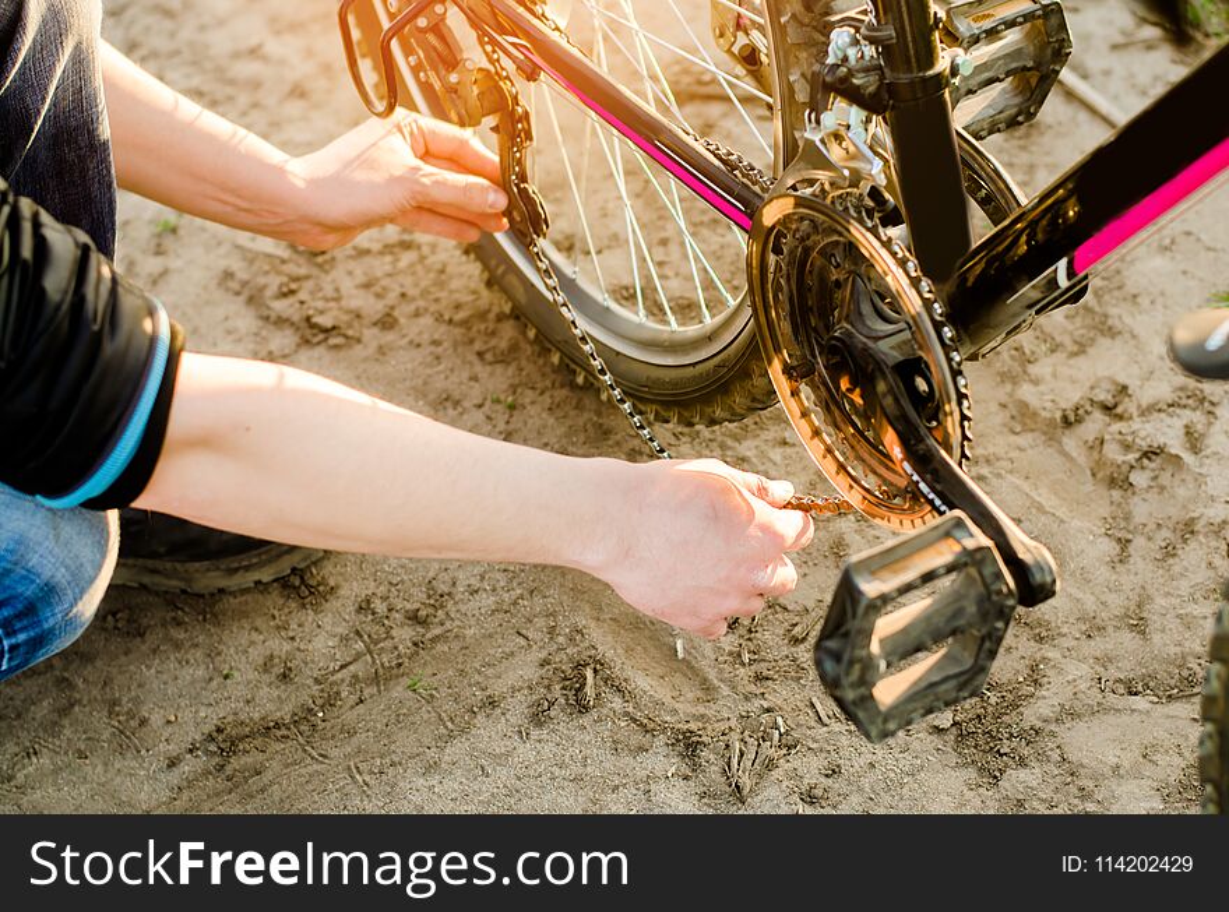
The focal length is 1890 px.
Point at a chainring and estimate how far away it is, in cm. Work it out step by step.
Location: (814, 365)
Endpoints: (798, 194), (915, 527)
Span in pixels = √((915 − 798)² + (527 − 194)²) = 353 px
Actual span ≈ 18.0 cm
Depth = focal length × actual span / span in pixels = 1890 × 18.0 / 353 = 96.4 cm
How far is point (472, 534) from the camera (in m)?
0.892
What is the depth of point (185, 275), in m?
1.424
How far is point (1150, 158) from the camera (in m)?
0.854
